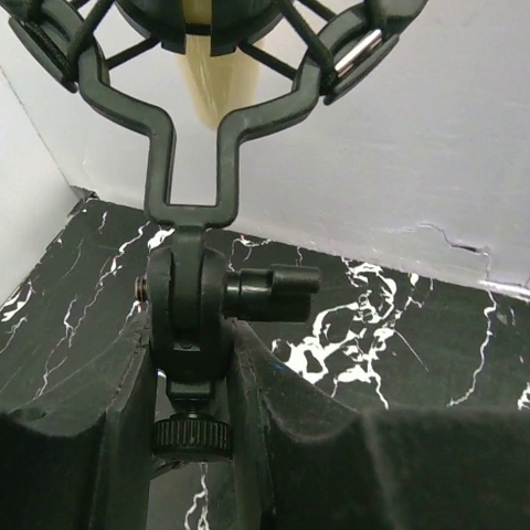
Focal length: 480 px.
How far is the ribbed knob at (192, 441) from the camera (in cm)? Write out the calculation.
True span ≈ 1.1 cm
Opposite edges: (192, 414), (192, 460)
Span in the image = 460 − 414 = 46 px
Distance = focal length × true span ÷ span in the image = 480 × 1.1 ÷ 46 = 11.5 cm
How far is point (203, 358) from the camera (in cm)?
11.1
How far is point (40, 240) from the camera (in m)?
0.463
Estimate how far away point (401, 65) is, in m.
0.238
